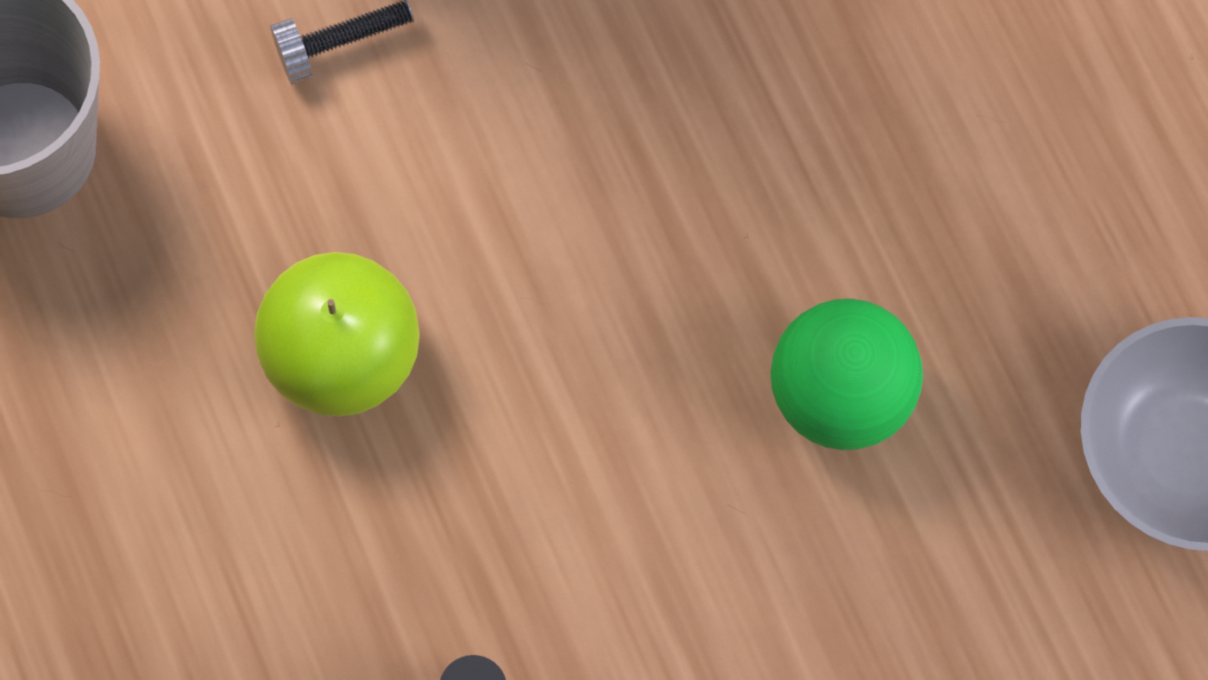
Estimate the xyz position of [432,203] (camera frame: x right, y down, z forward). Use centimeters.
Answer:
(-6.5, -5.2, 106.2)

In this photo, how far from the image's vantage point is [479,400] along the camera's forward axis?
1039mm

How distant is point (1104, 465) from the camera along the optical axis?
3.360 ft

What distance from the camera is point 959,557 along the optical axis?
102.7 centimetres

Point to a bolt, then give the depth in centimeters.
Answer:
(332, 37), 106.4 centimeters

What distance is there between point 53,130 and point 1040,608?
1.355ft

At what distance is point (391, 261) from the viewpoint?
3.458ft

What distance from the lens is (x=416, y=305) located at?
41.30 inches

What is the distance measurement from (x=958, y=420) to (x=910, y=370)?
0.052 metres

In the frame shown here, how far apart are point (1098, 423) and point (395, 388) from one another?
26.0cm

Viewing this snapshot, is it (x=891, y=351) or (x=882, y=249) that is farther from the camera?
(x=882, y=249)

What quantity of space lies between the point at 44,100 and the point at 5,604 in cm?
19.6

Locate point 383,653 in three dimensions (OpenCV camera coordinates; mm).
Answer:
(-80, 114, 1009)

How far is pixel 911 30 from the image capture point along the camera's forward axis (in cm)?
108.9

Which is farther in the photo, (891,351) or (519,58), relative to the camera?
(519,58)

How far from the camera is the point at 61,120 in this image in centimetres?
106.3

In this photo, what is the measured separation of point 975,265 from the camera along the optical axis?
1061 millimetres
